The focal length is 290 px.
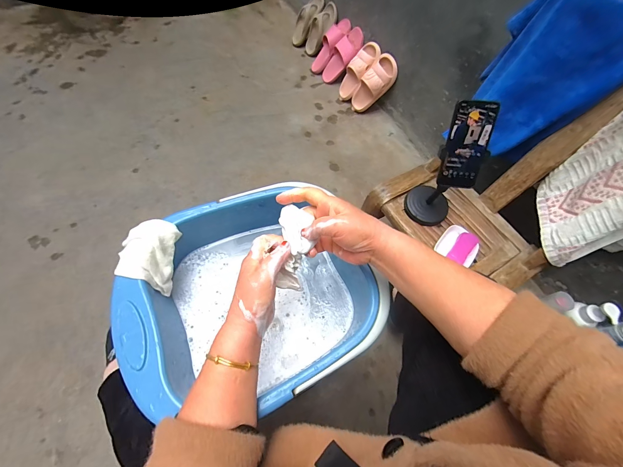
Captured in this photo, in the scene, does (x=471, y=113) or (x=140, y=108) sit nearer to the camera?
(x=471, y=113)

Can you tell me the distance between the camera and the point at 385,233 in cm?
33.8

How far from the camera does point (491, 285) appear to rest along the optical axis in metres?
0.31

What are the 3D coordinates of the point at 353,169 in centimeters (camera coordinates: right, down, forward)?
(16.7, -25.2, 114.1)

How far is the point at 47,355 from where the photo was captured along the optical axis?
2.503 ft

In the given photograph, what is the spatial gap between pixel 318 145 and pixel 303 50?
641mm

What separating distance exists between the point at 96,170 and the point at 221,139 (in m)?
0.46

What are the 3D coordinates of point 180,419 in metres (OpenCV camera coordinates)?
(-0.131, 0.186, 0.288)

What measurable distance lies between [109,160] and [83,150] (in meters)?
0.12

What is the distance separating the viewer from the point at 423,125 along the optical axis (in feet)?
3.72

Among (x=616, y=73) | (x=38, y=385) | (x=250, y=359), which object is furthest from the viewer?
(x=38, y=385)

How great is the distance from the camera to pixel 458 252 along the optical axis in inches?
26.71

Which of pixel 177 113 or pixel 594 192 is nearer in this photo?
pixel 594 192

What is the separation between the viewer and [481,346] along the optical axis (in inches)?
11.64

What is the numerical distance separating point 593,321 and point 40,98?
2.17 meters

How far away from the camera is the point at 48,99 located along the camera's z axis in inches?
49.17

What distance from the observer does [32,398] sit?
2.360ft

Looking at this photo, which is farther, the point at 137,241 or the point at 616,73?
the point at 616,73

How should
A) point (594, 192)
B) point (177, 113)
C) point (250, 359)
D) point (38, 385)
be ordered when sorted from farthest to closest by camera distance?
1. point (177, 113)
2. point (38, 385)
3. point (594, 192)
4. point (250, 359)

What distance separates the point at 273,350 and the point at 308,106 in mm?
1129

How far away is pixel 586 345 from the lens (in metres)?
0.25

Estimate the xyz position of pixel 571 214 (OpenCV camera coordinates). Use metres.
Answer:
(0.558, -0.042, 0.619)

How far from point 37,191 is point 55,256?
297 mm
